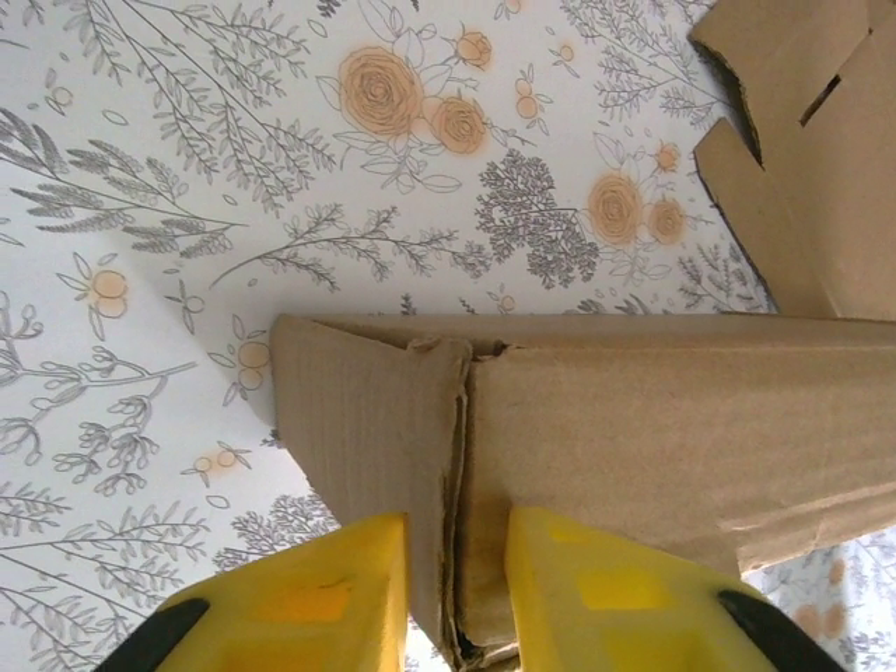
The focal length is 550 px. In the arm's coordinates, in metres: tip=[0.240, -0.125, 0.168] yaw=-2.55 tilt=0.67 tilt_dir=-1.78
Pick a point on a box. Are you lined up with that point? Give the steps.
Box: pixel (629, 422)
Spot straight below the gripper: (463, 536)
Offset right in the picture ≈ 0.036 m
Offset up in the picture ≈ 0.017 m
Picture right, in the arm's axes = (cos(yaw), sin(yaw)) = (cos(-2.55), sin(-2.55)) = (-0.830, -0.558)
Picture up, in the arm's axes = (-sin(yaw), cos(yaw)) = (0.558, -0.830)
Move = offset right × picture right + offset up × picture up = 0.036 × (-0.830, -0.558) + 0.017 × (0.558, -0.830) = (-0.020, -0.034) m
Goal = tip + move = (0.240, -0.125) + (-0.020, -0.034) = (0.220, -0.159) m
Distance to move = √((-0.020)² + (-0.034)²) = 0.039 m
Lined up (within 0.02 m)? 0.039 ≥ 0.02, so no
